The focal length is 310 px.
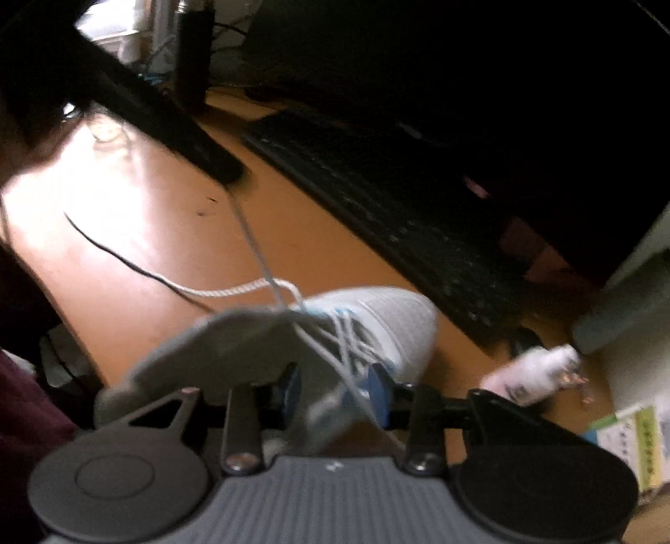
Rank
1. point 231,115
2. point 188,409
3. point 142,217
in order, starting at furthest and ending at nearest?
1. point 231,115
2. point 142,217
3. point 188,409

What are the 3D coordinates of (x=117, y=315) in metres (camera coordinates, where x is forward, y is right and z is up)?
(0.230, -0.193, -0.018)

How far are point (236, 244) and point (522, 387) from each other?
30.3 centimetres

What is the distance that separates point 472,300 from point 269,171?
0.292 meters

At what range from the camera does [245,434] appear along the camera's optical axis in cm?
6.5

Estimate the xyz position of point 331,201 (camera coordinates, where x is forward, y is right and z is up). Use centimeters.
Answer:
(34.9, -0.3, 10.7)

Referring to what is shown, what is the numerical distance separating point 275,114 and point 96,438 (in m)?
0.479

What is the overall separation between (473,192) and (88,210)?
55.4 cm

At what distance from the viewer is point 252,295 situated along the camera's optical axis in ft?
0.910

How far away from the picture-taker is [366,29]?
0.245 meters

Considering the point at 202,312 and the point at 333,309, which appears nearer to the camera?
the point at 333,309

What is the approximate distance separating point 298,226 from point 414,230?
132mm

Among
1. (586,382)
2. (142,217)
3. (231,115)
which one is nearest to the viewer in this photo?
(142,217)

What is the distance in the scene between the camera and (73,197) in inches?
10.96

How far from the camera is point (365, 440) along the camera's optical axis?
233 mm

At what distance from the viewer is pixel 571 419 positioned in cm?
29.3

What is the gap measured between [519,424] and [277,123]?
0.461 meters

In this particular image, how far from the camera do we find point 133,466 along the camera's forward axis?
0.046 metres

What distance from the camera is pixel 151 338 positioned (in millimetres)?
230

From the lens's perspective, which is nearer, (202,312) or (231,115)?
(202,312)

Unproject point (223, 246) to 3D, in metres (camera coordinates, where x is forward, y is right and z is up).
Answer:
(0.298, -0.111, 0.049)

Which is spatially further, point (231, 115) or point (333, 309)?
point (231, 115)

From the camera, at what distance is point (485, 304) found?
1.051 ft
